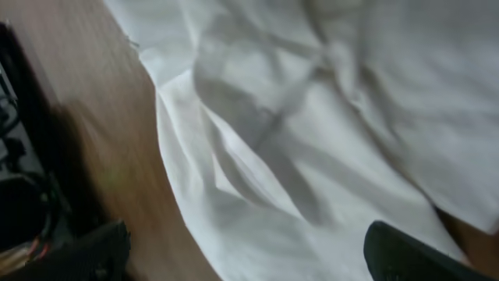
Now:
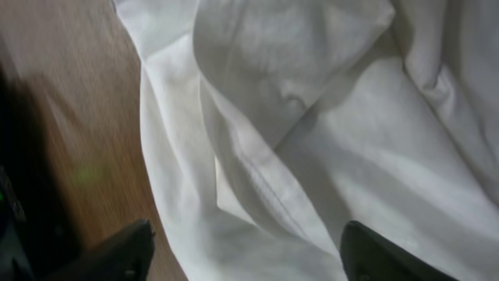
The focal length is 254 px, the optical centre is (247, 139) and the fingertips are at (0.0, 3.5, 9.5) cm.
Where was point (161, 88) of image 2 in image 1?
[172, 107]
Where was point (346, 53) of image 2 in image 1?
[295, 79]
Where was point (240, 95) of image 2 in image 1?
[225, 110]
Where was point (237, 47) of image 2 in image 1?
[222, 80]
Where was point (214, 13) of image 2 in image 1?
[205, 61]
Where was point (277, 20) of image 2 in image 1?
[247, 62]
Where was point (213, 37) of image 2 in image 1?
[206, 75]
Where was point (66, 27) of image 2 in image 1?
[95, 64]
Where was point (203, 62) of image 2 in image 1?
[201, 93]
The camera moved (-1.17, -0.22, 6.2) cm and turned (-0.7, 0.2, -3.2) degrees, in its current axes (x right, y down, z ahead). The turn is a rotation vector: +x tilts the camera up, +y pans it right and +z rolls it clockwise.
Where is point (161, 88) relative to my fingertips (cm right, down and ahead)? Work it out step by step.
Same point in image 1: (172, 107)
Lens distortion: small
With the camera's turn undone = (172, 107) rotated by (0.7, -0.2, 3.2) degrees = (173, 100)
Parallax in x = 173 - 161 = 12 px
Pixels from centre = 173 - 247 = -74 px
Depth = (focal length * move right - pixels from centre * move ahead) / parallax = (254 * (-1.17) - (-74) * 6.2) / 12 = (-297.18 - (-458.8)) / 12 = 161.62 / 12 = 13.5 cm
Right of the camera = (x - centre x) * depth / focal length = (161 - 247) * 13.5 / 254 = -4.6 cm
Down from the camera = (y - centre y) * depth / focal length = (88 - 139) * 13.5 / 254 = -2.7 cm
From the fingertips = (right, down, depth) - fingertips = (-4.6, -2.7, 13.5) - (0.0, 3.5, 9.5) = (-4.6, -6.2, 4.0) cm
Between the fingers? no
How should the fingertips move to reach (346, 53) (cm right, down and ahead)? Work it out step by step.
Same point in image 1: (295, 79)
Lens distortion: small
With the camera's turn undone = (295, 79) rotated by (0.7, -0.2, 3.2) degrees = (298, 79)
Parallax in x = 298 - 346 = -48 px
Pixels from centre = 298 - 247 = 51 px
Depth = (focal length * move right - pixels from centre * move ahead) / parallax = (254 * (-1.17) - 51 * 6.2) / (-48) = (-297.18 - 316.2) / (-48) = -613.38 / (-48) = 12.8 cm
Right of the camera = (x - centre x) * depth / focal length = (346 - 247) * 12.8 / 254 = 5.0 cm
Down from the camera = (y - centre y) * depth / focal length = (53 - 139) * 12.8 / 254 = -4.3 cm
From the fingertips = (right, down, depth) - fingertips = (5.0, -4.3, 12.8) - (0.0, 3.5, 9.5) = (5.0, -7.8, 3.3) cm
Between the fingers? no
